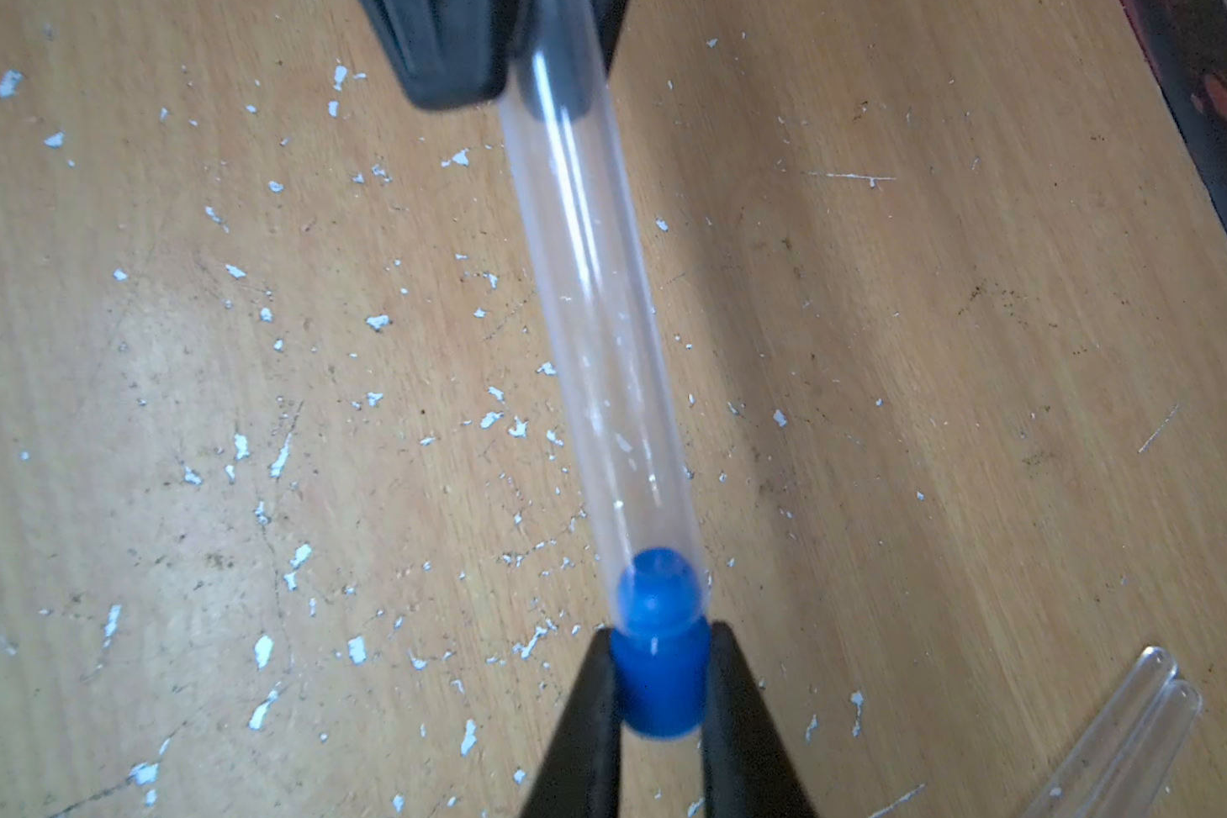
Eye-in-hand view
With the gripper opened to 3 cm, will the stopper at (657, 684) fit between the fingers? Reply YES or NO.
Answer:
YES
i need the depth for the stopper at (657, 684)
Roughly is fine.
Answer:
Its depth is about 0.08 m.
